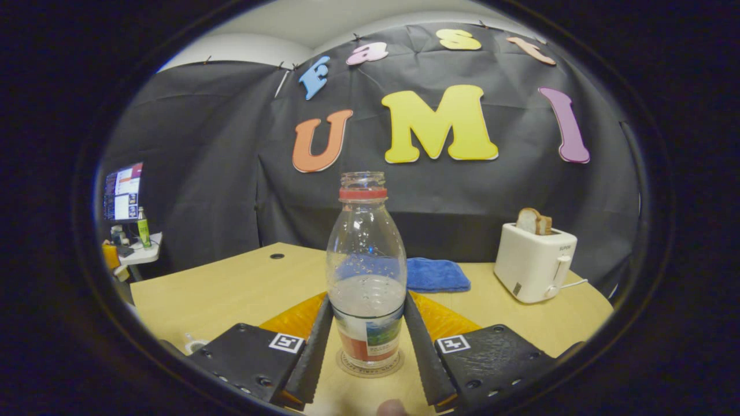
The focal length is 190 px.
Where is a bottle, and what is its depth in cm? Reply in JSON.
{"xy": [366, 253], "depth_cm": 11.2}
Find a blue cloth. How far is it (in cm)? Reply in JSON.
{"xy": [435, 275], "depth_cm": 41.2}
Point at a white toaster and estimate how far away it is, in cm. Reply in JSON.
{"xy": [522, 255], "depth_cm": 29.9}
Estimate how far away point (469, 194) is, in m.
0.484
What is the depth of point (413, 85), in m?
0.485
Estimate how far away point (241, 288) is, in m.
0.371
